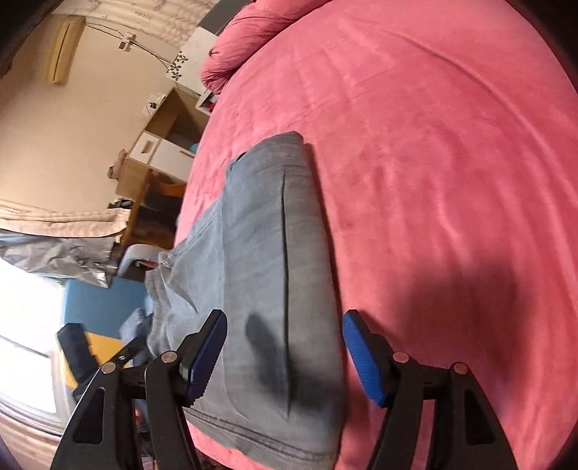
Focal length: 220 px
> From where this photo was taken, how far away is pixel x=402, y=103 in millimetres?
Approx. 112 millimeters.
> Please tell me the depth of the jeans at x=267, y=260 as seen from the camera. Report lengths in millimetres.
Approx. 134 millimeters.
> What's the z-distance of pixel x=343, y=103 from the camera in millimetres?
Approx. 153 millimeters.
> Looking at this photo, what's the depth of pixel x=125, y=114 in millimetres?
Approx. 1454 millimeters.
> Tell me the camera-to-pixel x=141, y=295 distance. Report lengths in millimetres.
Approx. 1151 millimeters.
